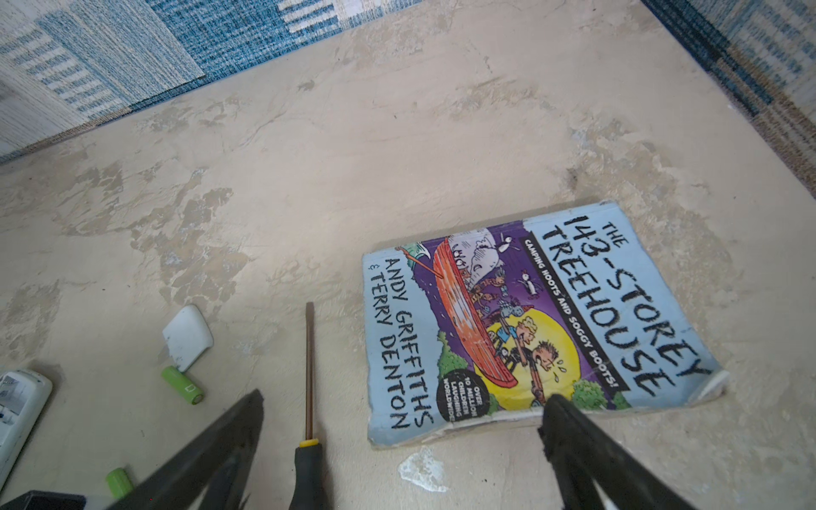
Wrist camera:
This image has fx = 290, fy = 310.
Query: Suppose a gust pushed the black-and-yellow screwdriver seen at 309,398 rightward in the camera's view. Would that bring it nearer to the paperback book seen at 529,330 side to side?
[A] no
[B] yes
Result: [B] yes
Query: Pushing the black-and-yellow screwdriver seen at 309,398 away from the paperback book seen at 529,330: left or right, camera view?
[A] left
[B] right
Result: [A] left
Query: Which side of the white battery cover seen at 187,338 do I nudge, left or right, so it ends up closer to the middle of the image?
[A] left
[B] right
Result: [A] left
